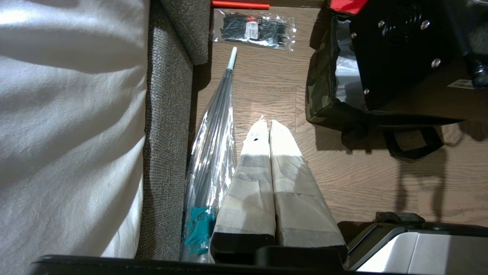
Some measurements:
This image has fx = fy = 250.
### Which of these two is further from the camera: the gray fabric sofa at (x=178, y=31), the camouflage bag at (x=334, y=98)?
camouflage bag

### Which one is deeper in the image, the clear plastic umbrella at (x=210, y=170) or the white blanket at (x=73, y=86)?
clear plastic umbrella

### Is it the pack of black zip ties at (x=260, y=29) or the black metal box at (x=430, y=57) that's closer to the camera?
black metal box

